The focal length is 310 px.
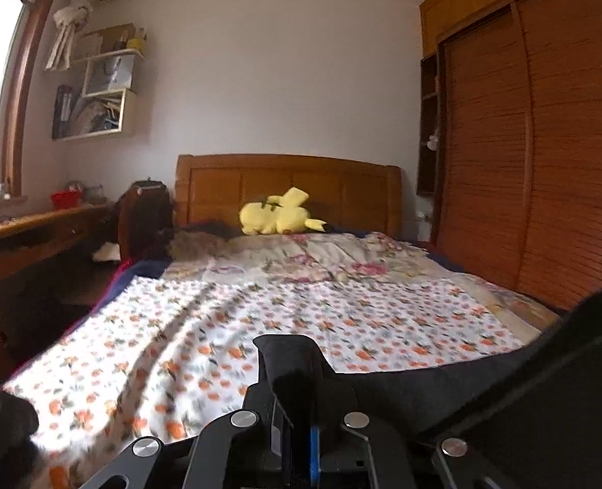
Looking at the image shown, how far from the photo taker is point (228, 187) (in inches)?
76.01

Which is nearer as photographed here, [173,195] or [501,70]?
[501,70]

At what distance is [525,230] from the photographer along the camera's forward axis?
1.066 m

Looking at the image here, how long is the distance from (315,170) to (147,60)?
4.860 ft

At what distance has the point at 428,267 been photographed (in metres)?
1.416

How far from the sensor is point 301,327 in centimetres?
79.2

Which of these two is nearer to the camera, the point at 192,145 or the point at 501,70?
the point at 501,70

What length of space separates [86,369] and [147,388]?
0.173 meters

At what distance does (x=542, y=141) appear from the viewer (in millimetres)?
927

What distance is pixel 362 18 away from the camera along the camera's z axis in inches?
75.53

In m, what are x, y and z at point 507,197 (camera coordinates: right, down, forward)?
(0.931, -0.240, 1.188)

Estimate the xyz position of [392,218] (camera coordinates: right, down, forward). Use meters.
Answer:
(0.622, -0.186, 2.088)

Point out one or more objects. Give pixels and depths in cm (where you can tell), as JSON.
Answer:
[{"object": "black garment", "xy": [531, 410]}, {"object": "headboard", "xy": [352, 194], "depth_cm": 204.8}]

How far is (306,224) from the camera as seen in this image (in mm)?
1783

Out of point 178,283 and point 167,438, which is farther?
point 178,283

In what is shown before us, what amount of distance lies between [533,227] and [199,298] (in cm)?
128.1

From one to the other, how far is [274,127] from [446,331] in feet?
5.582

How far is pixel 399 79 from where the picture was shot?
6.684 ft
